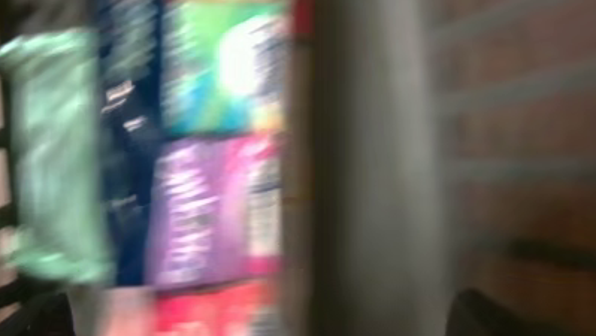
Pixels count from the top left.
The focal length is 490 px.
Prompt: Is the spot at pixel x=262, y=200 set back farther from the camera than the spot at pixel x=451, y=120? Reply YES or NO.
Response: NO

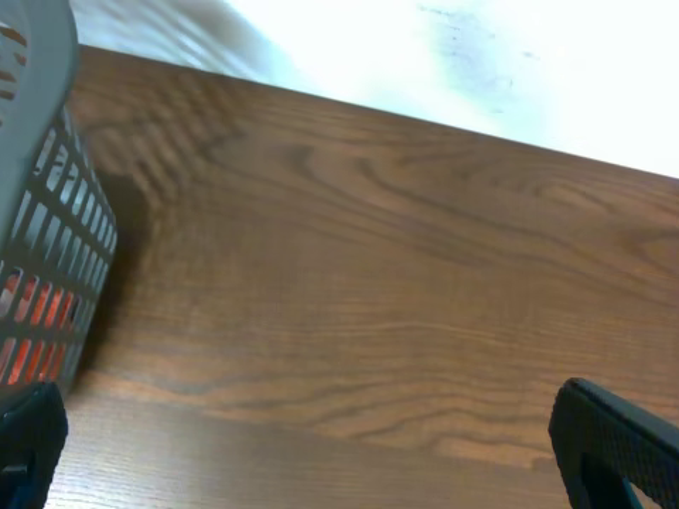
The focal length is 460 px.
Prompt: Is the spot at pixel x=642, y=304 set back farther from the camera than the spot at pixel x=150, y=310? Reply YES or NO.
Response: YES

